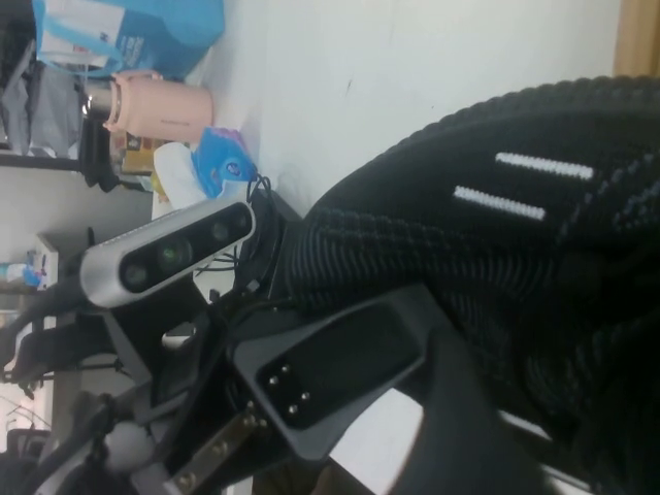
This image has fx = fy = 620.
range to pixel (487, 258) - 6.9 inches
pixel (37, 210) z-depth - 121.5 inches
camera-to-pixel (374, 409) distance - 26.9 inches
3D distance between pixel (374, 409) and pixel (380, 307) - 20.1 inches
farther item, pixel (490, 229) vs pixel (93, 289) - pixel (93, 289)
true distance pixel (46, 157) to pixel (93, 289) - 78.3 inches
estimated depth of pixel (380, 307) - 7.8 inches
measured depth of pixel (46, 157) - 79.8 inches
